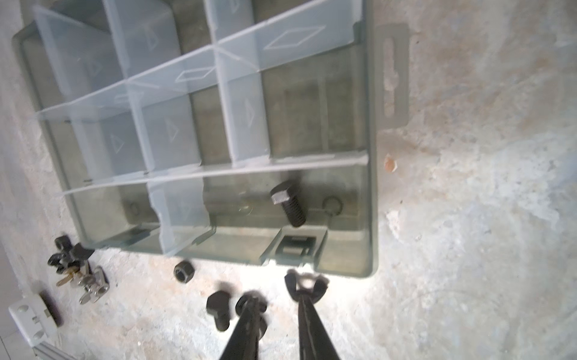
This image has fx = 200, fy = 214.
For alignment with the black wing nut seen at [316, 292], is a left correction of the hand required? Answer in JSON. -> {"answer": false}
After a 5.7 in push forward along its pointing axis, is the end effector still shy of the black wing nut seen at [316, 292]? Answer in JSON. -> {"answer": false}
